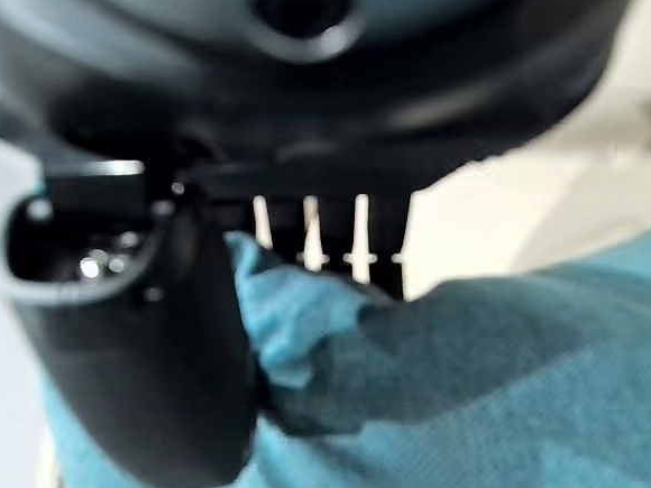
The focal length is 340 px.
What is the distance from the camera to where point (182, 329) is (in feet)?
0.23

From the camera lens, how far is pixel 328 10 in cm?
5.0

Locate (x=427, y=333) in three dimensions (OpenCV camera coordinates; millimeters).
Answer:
(34, 30, 110)

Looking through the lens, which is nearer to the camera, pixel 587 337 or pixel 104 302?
pixel 104 302

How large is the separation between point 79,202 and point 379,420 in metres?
0.09

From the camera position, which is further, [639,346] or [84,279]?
[639,346]

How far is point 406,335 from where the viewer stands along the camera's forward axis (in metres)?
0.11

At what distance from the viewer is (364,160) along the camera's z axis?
7.0 cm

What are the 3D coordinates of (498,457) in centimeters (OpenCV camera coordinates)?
(5.2, 6.4, 9.9)

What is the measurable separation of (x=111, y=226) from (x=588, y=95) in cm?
9.6

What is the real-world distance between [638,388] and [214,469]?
0.443ft

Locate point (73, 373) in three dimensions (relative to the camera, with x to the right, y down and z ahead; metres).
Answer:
(-0.051, 0.026, 0.068)

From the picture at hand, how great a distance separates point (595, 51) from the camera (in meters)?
0.06

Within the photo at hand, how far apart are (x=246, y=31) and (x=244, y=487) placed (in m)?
0.11

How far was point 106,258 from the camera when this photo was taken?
6.3 cm

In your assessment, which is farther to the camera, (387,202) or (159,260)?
(387,202)

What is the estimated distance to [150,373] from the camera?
0.231 feet

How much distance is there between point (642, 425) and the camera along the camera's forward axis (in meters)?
0.10

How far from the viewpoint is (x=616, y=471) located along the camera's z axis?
96mm

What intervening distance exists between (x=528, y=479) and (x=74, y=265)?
0.13 metres
